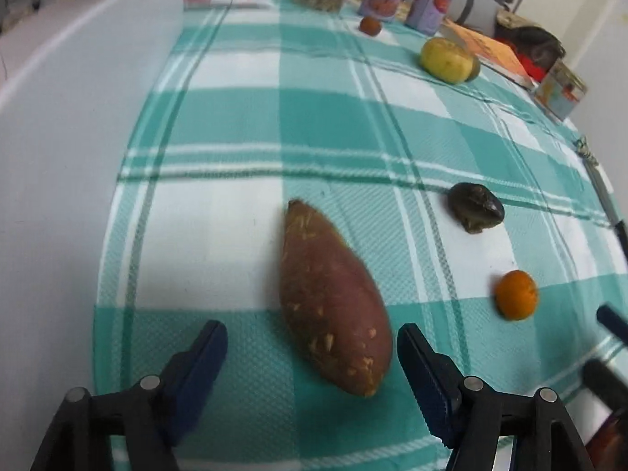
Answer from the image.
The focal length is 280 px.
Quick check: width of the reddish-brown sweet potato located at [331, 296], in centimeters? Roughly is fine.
4 centimeters
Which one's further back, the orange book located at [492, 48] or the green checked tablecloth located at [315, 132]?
the orange book
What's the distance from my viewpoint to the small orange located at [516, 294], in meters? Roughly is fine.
0.14 meters
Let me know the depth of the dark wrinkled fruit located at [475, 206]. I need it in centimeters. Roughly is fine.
16 centimeters
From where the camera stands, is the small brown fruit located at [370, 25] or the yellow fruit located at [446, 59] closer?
the yellow fruit
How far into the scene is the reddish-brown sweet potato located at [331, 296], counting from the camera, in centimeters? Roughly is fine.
10 centimeters
